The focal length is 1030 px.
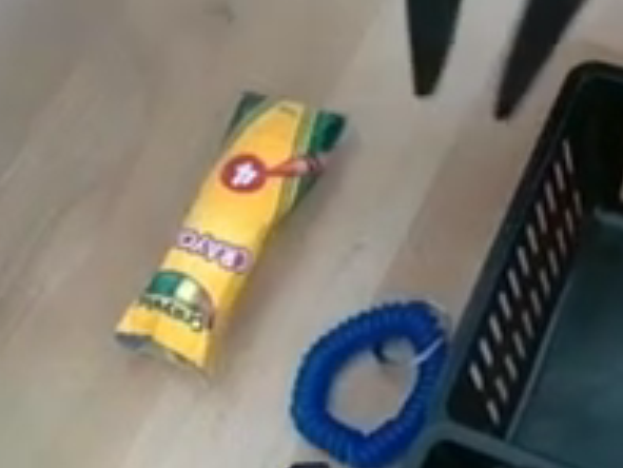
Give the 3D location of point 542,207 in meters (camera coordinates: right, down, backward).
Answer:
(0.061, -0.007, -0.271)

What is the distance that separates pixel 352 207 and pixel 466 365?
3.80 inches

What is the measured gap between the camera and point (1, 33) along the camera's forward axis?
1.295ft

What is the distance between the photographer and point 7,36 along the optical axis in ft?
1.29

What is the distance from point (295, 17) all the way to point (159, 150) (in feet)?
0.23

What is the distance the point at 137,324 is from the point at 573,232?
0.13 m

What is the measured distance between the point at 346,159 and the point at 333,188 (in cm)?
1.1

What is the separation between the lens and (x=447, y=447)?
23.7 centimetres

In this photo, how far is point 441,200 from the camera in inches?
12.99

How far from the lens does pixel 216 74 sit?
14.50 inches

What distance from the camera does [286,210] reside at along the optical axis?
0.32 metres

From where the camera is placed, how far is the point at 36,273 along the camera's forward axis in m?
0.34

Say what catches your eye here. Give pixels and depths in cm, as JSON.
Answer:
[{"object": "coil", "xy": [374, 384], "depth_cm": 30.3}, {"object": "pack", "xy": [226, 229], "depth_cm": 30.7}]

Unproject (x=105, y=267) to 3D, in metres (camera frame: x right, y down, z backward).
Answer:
(-0.068, 0.011, -0.339)

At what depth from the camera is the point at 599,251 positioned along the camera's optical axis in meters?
0.31
